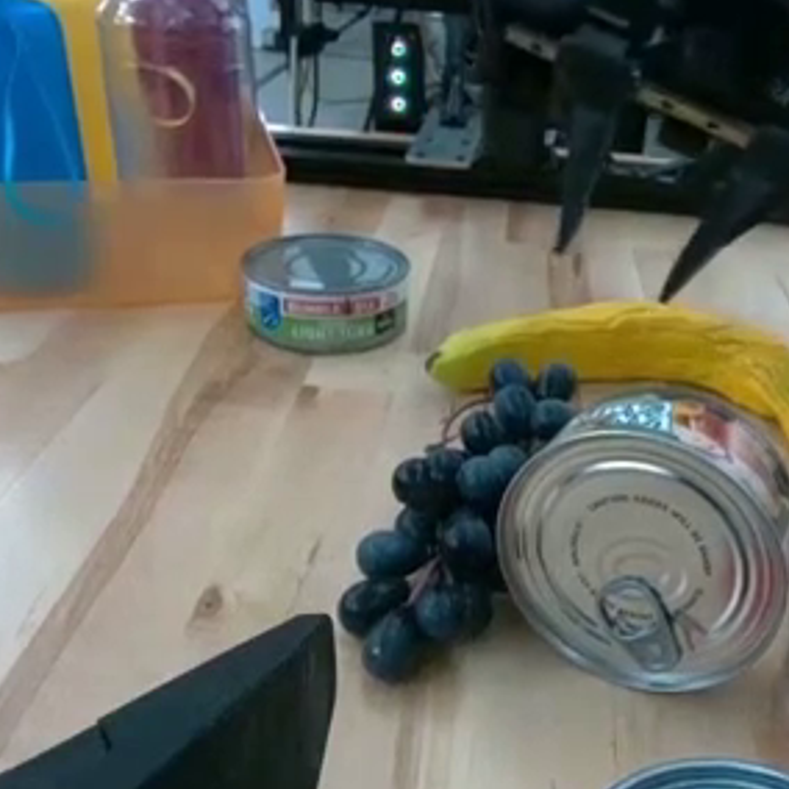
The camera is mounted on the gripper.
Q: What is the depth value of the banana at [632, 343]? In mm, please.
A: 437 millimetres or so.
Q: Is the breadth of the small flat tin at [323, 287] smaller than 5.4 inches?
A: yes
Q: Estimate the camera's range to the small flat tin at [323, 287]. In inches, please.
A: Its depth is about 17.6 inches.
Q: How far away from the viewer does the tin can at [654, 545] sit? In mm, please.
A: 248 millimetres.
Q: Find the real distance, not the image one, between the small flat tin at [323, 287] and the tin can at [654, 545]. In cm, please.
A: Around 26.6 centimetres.
